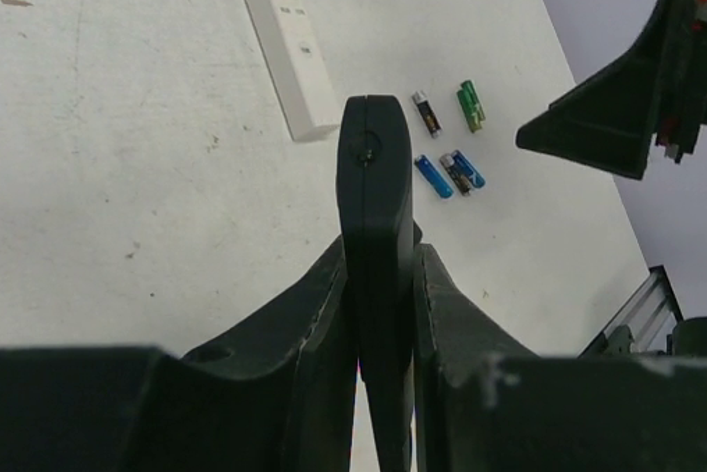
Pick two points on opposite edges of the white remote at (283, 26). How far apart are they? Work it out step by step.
True size ≈ 3.5 cm
Edges: (258, 35), (308, 18)
Size in the image = sqrt((308 - 258)^2 + (35 - 18)^2) = 53 px
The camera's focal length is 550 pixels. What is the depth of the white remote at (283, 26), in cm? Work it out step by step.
Depth = focal length * true size / size in the image = 550 * 3.5 / 53 = 36.3 cm
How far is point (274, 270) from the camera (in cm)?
31.9
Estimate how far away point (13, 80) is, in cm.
24.6
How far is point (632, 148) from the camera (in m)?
0.306
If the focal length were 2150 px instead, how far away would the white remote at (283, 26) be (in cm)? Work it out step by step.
Depth = focal length * true size / size in the image = 2150 * 3.5 / 53 = 142.0 cm
